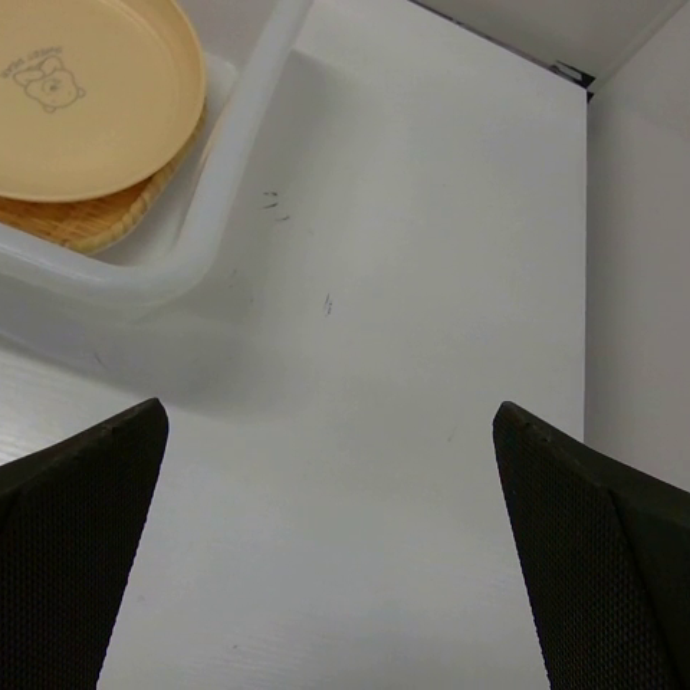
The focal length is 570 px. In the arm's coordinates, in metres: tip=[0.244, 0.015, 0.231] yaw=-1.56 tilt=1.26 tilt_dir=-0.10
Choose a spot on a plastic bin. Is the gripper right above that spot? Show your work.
Plastic bin: at (163, 259)
Where the gripper would land: (226, 496)
Error right in the picture: about -0.050 m
Error up in the picture: about 0.091 m
Picture right, in the arm's axes = (cos(yaw), sin(yaw)) = (cos(-1.56), sin(-1.56)) = (0.011, -1.000)
Picture up, in the arm's axes = (-sin(yaw), cos(yaw)) = (1.000, 0.011)
Move = error right * picture right + error up * picture up = -0.050 * (0.011, -1.000) + 0.091 * (1.000, 0.011) = (0.090, 0.051) m
Target = tip + move = (0.244, 0.015) + (0.090, 0.051) = (0.334, 0.066) m
Distance to move = sqrt(0.090^2 + 0.051^2) = 0.103 m
Lined up (within 0.02 m)? 0.103 >= 0.02, so no
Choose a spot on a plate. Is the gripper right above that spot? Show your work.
Plate: at (29, 99)
Where the gripper would land: (226, 496)
Error right in the picture: about -0.146 m
Error up in the picture: about 0.233 m
Picture right, in the arm's axes = (cos(yaw), sin(yaw)) = (cos(-1.56), sin(-1.56)) = (0.011, -1.000)
Picture up, in the arm's axes = (-sin(yaw), cos(yaw)) = (1.000, 0.011)
Move = error right * picture right + error up * picture up = -0.146 * (0.011, -1.000) + 0.233 * (1.000, 0.011) = (0.231, 0.149) m
Target = tip + move = (0.244, 0.015) + (0.231, 0.149) = (0.475, 0.164) m
Distance to move = sqrt(0.231^2 + 0.149^2) = 0.275 m
Lined up (within 0.02 m)? 0.275 >= 0.02, so no
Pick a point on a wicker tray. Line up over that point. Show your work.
Wicker tray: at (81, 226)
Where the gripper would land: (226, 496)
Error right in the picture: about -0.103 m
Error up in the picture: about 0.153 m
Picture right, in the arm's axes = (cos(yaw), sin(yaw)) = (cos(-1.56), sin(-1.56)) = (0.011, -1.000)
Picture up, in the arm's axes = (-sin(yaw), cos(yaw)) = (1.000, 0.011)
Move = error right * picture right + error up * picture up = -0.103 * (0.011, -1.000) + 0.153 * (1.000, 0.011) = (0.152, 0.105) m
Target = tip + move = (0.244, 0.015) + (0.152, 0.105) = (0.396, 0.120) m
Distance to move = sqrt(0.152^2 + 0.105^2) = 0.185 m
Lined up to begin with (within 0.02 m)? 0.185 >= 0.02, so no
